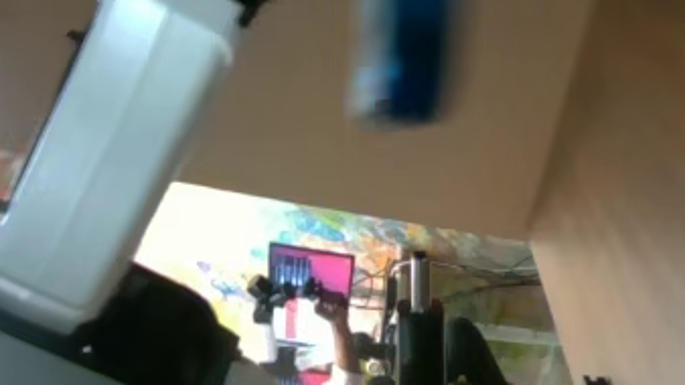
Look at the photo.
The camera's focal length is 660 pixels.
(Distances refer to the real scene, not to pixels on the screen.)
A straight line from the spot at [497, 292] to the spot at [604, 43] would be 2.08 m long.
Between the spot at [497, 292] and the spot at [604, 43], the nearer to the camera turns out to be the spot at [604, 43].
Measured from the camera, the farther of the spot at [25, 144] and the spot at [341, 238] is the spot at [341, 238].
